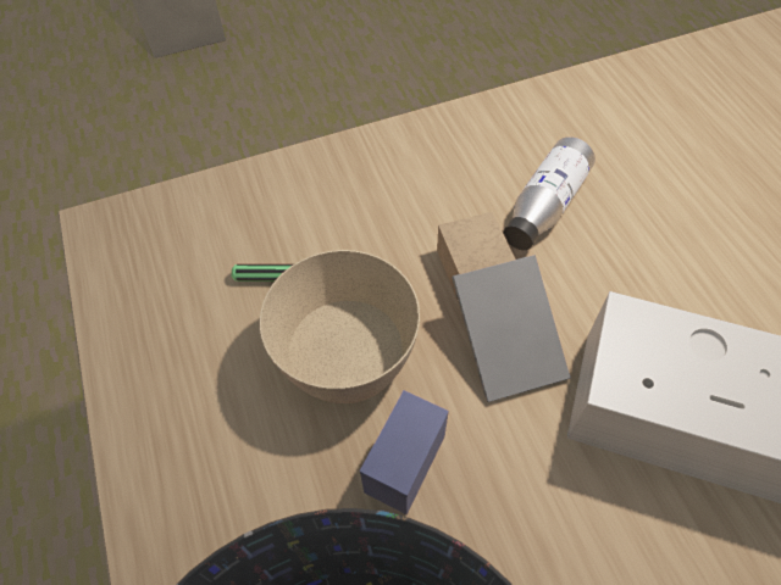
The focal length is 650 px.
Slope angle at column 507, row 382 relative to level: 28°
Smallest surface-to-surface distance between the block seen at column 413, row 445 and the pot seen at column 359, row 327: 0.016 m
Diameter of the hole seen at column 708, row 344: 0.027 m
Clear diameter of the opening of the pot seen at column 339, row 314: 0.122 m
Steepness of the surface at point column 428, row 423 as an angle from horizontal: 0°
